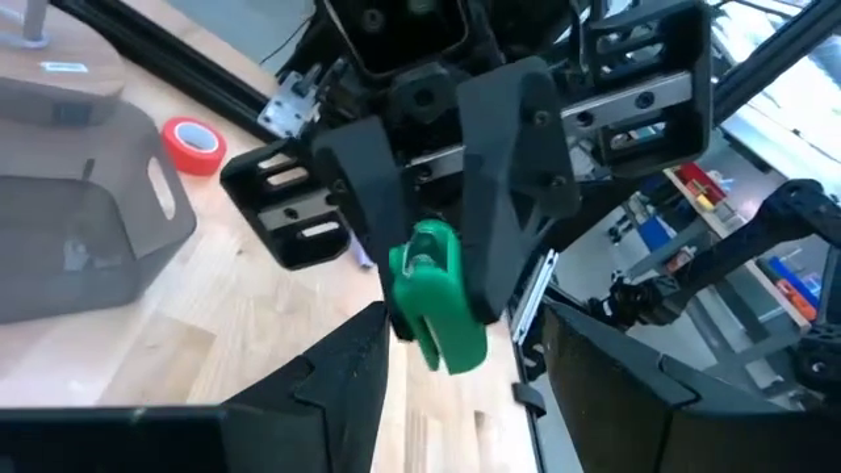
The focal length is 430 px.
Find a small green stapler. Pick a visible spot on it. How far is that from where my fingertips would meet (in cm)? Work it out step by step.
Where the fingertips would meet: pixel (463, 315), depth ≈ 11.0 cm
Small green stapler: pixel (434, 296), depth ≈ 9.4 cm
Ahead = object depth − fingertip depth = 9.4 − 11.0 = -1.6 cm
Right of the fingertips ≈ -0.8 cm
Down from the fingertips ≈ -0.7 cm
Straight-line distance = √(ahead² + right² + down²) = √((-1.6)² + (-0.8)² + (-0.7)²) = 1.9 cm
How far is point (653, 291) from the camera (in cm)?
75.1
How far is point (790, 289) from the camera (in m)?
2.832
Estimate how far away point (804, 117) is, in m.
3.767
